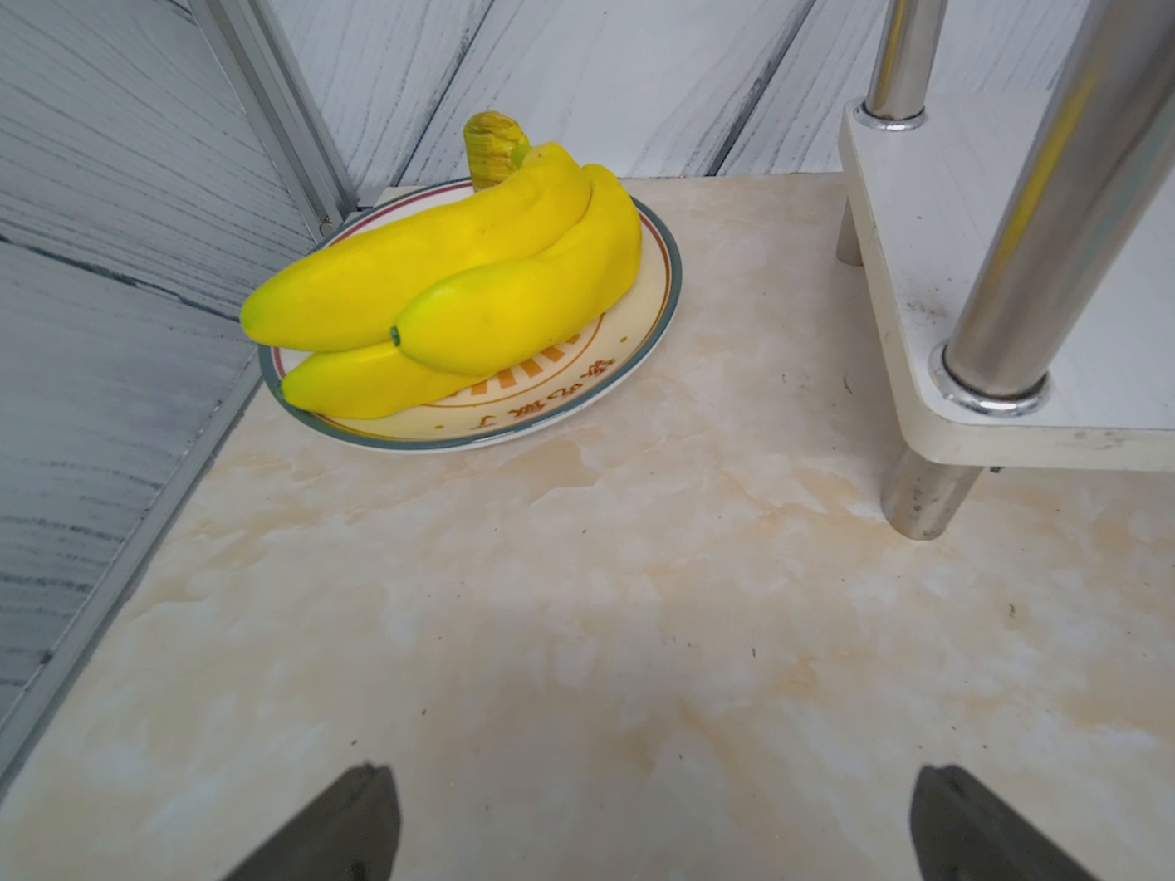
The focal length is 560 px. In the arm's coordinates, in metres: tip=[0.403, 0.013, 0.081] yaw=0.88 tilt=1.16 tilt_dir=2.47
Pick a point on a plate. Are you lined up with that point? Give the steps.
Plate: pixel (536, 392)
Spot straight below the gripper: (651, 850)
Offset right in the picture ≈ -0.045 m
Offset up in the picture ≈ 0.151 m
Picture right, in the arm's axes = (cos(yaw), sin(yaw)) = (cos(0.88), sin(0.88)) = (0.637, 0.771)
Picture up, in the arm's axes = (-sin(yaw), cos(yaw)) = (-0.771, 0.637)
Move = offset right · picture right + offset up · picture up = -0.045 · (0.637, 0.771) + 0.151 · (-0.771, 0.637) = (-0.145, 0.061) m
Goal = tip + move = (0.403, 0.013) + (-0.145, 0.061) = (0.258, 0.074) m
Length of the move = √((-0.145)² + 0.061²) = 0.157 m
Lined up (within 0.02 m)? 0.157 ≥ 0.02, so no
